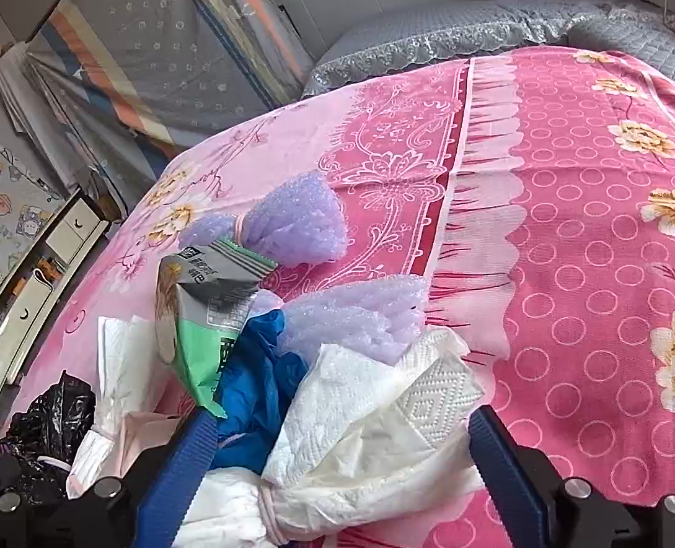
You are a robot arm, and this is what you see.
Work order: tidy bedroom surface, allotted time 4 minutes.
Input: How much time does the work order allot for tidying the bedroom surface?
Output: The work order allots 4 minutes.
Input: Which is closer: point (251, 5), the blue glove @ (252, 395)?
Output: the blue glove @ (252, 395)
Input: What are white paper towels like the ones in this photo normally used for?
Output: They are normally used for wiping up spills and drying hands or surfaces.
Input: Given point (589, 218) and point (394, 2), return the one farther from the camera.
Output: point (394, 2)
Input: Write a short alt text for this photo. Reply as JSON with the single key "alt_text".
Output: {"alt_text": "A gripper over a pink floral bed cover with bundled white paper, purple foam netting, a green and grey packet and crumpled blue and black items."}
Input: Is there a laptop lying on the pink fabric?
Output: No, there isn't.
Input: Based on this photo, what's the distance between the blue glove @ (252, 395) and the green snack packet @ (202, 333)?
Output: 3.5 cm
